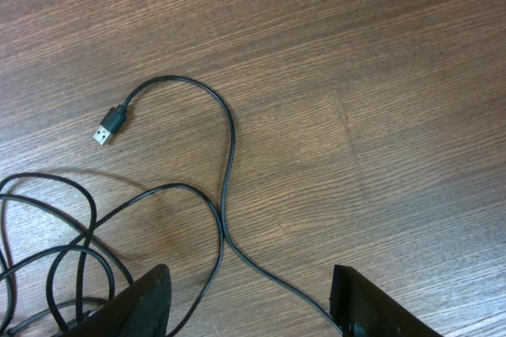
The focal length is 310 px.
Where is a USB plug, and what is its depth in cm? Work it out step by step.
Location: (114, 120)
Edges: (97, 141), (123, 107)
Size in pixels = √((123 - 97)² + (141 - 107)²) = 43 px
Real size ≈ 3.4 cm
Depth = focal length · real size / size in pixels = 310 · 3.4 / 43 = 24.5 cm
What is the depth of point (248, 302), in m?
0.245
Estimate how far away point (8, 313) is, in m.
0.241
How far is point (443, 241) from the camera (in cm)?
24.8
